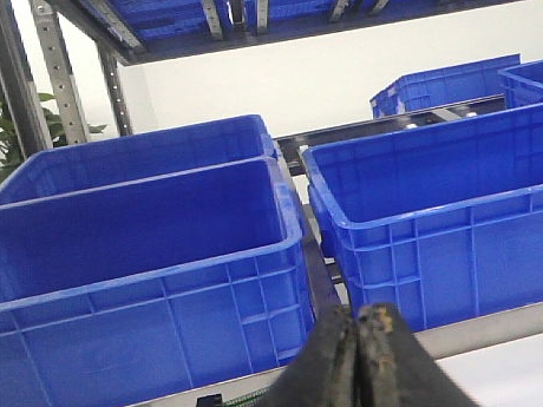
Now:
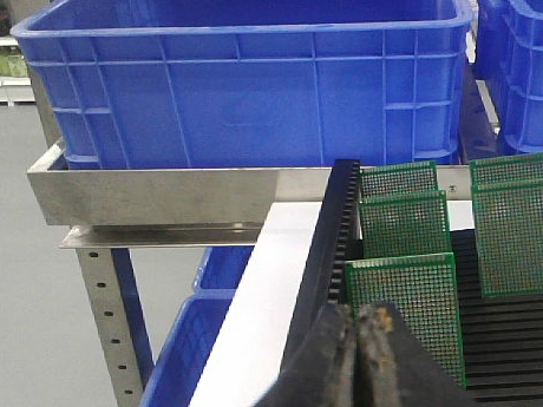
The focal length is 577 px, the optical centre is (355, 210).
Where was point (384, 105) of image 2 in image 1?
[240, 321]
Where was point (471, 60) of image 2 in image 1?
[319, 241]
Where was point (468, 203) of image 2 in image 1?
hidden
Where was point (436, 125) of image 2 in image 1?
[291, 326]
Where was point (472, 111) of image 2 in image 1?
[325, 294]
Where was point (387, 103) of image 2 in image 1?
[243, 318]
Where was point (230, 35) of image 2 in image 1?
[82, 296]
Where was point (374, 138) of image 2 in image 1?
[238, 351]
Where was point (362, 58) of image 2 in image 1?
[211, 287]
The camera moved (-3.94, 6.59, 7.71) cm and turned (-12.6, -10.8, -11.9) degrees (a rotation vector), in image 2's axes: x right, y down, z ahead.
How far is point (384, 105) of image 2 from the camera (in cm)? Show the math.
In image 1: (240, 321)
Lens distortion: small
Without the rotation = (240, 321) rotated by (12.6, 10.8, 11.9) degrees = (344, 178)
Shift in y = 178 − 105 = 73 px
Pixels from centre = 178 − 210 = -32 px
Depth = (focal length × move down − pixels from centre × move ahead) ÷ shift = (577 × 6.59 − (-32) × 7.71) ÷ 73 = (3802.43 − (-246.72)) ÷ 73 = 4049.15 ÷ 73 = 55.5 cm
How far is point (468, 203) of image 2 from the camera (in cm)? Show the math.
In image 1: hidden, so can't triangulate
Depth by eye ≈ 59.1 cm
